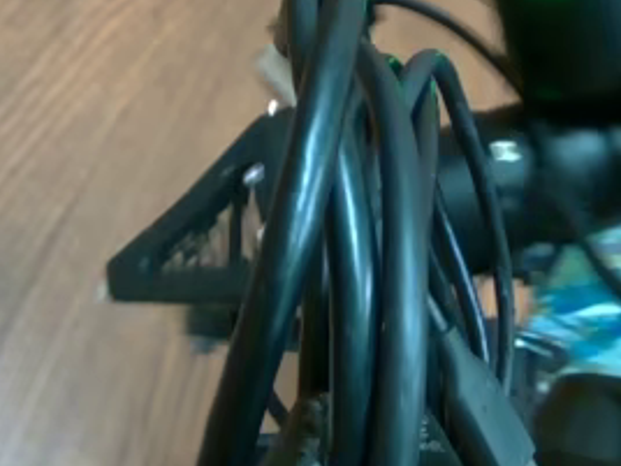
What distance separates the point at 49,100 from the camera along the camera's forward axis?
1.739ft

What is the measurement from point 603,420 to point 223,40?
16.51 inches

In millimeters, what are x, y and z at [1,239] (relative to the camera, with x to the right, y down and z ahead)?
(-184, 3, 470)

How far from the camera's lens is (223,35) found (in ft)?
2.058

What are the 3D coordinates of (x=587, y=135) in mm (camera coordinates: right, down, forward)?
(91, -32, 240)

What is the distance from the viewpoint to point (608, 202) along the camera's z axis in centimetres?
24.3

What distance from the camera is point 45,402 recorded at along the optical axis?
17.17 inches

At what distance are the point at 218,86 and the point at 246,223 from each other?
0.359m

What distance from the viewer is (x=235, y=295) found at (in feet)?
0.790

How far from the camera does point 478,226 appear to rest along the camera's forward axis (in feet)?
0.796

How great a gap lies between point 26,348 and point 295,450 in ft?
1.319

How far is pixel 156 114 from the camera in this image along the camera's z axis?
1.836ft

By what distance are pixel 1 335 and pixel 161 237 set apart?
23.2cm

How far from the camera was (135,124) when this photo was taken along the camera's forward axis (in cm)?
54.9

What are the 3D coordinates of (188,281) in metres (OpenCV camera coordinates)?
(-0.038, 0.015, 0.248)

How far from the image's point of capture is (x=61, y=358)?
1.480 ft

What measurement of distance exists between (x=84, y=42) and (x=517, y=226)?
1.379 feet
